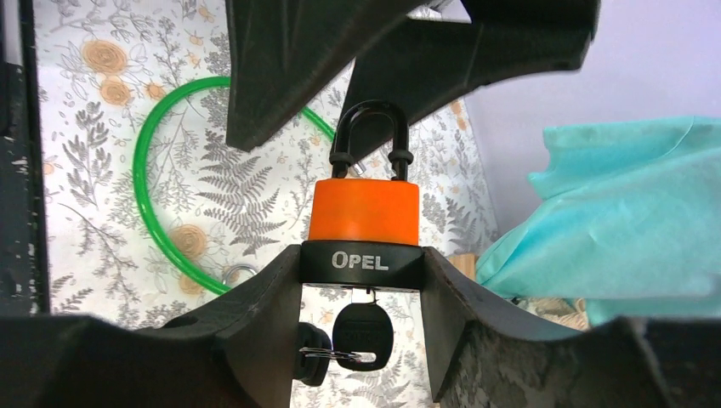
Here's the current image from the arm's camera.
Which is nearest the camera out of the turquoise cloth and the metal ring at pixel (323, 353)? the metal ring
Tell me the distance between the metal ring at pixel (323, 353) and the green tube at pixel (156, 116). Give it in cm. approx. 37 cm
